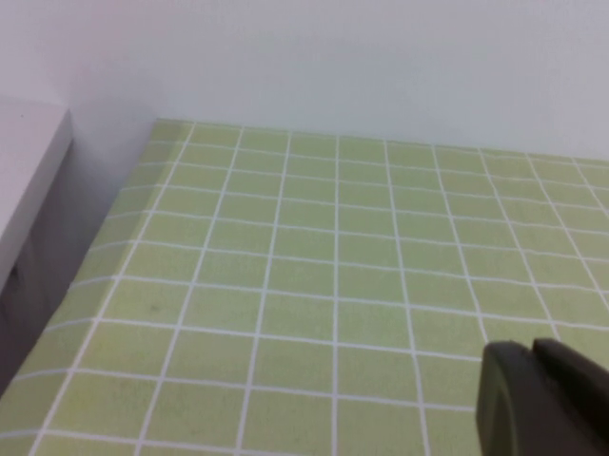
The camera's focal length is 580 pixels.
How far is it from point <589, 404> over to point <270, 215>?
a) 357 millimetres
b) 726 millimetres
a
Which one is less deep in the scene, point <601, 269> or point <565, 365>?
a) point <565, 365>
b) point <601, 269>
a
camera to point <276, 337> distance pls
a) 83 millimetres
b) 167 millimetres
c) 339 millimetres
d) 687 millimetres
c
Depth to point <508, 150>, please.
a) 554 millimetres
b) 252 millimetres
a
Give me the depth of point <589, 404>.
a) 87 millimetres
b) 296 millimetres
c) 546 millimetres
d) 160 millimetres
a
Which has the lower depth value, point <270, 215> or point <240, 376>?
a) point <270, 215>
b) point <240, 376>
b
